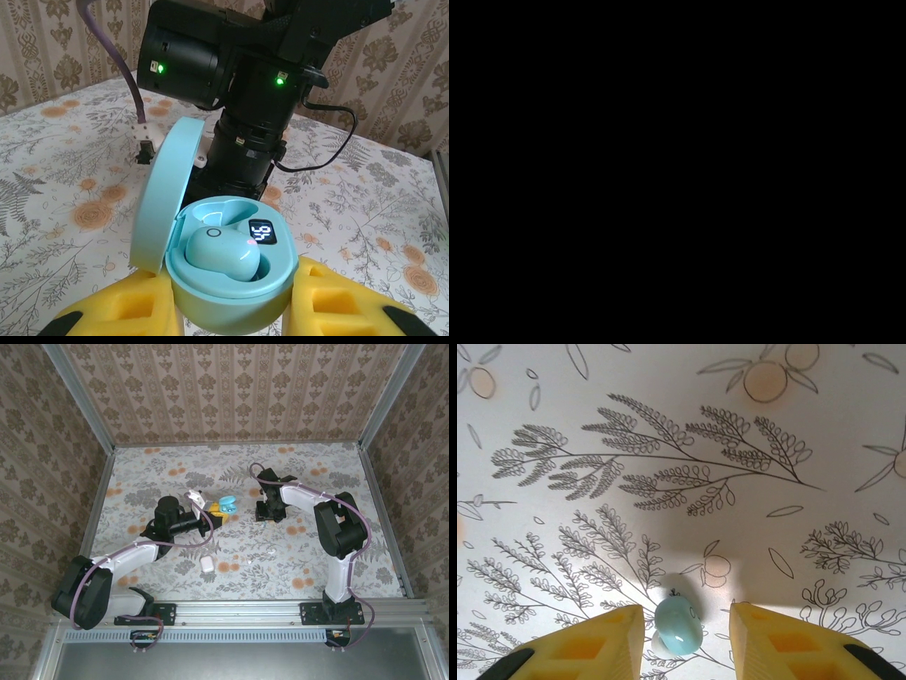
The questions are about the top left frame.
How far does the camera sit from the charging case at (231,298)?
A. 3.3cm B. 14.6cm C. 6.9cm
C. 6.9cm
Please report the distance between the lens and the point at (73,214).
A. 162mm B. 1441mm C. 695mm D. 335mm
D. 335mm
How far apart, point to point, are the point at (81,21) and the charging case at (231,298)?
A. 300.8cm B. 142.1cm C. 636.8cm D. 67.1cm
D. 67.1cm
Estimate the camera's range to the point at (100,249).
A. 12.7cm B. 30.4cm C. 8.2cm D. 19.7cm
B. 30.4cm
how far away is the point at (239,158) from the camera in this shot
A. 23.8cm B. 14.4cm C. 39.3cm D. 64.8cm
A. 23.8cm
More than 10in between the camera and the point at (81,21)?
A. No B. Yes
B. Yes
